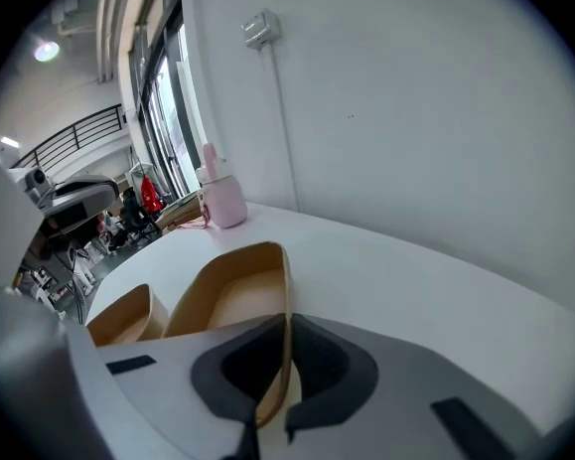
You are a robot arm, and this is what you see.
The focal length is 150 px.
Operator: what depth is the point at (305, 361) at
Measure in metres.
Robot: Depth: 0.081 m.
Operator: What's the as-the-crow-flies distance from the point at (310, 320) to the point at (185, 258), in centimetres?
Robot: Estimated: 33.0 cm.
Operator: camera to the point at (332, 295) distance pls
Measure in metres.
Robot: 0.170 m.
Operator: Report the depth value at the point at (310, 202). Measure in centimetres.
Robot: Somewhere near 41.1 cm.
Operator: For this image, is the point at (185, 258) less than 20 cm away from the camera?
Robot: no
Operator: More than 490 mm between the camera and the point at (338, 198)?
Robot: no
